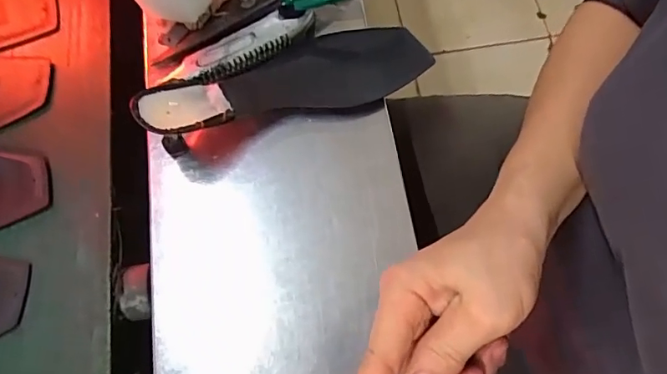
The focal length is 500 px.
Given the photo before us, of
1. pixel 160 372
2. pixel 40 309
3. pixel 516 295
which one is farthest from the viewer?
pixel 40 309

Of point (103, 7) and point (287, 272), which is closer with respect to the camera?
point (287, 272)

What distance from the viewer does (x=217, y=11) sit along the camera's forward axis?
45.5cm

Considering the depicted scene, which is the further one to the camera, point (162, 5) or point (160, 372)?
point (162, 5)

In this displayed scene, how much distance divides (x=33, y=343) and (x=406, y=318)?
0.944 feet

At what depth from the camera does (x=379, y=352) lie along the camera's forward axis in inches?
9.58

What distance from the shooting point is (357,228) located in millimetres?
381

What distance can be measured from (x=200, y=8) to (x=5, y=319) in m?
0.284

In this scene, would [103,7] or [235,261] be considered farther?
[103,7]

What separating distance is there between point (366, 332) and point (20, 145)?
1.081 feet

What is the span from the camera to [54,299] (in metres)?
0.380

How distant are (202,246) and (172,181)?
60 mm

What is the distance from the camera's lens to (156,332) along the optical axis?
35.0 centimetres

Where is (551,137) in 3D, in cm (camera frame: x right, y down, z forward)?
(13.1, -3.0, 30.1)

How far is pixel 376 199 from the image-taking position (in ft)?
1.287

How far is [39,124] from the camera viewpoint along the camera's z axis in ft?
1.429

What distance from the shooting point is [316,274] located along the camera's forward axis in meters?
0.364

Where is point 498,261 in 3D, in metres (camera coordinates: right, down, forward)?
(0.081, 0.037, 0.245)

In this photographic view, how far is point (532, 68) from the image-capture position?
4.711ft

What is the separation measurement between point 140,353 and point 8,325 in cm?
9.7

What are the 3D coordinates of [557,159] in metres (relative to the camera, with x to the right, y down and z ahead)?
(0.128, -0.015, 0.285)

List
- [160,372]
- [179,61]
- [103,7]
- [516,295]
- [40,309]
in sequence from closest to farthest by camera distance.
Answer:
[516,295] < [160,372] < [40,309] < [179,61] < [103,7]
